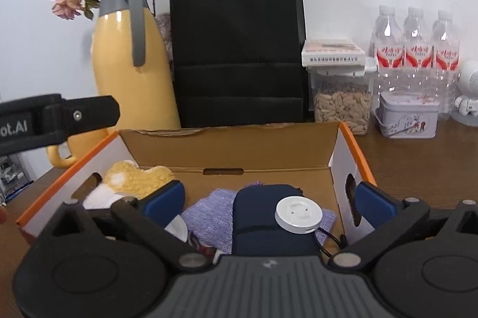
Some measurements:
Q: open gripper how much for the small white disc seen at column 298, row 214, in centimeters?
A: approx. 3.9 centimeters
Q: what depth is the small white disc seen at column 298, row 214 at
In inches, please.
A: approx. 8.3 inches
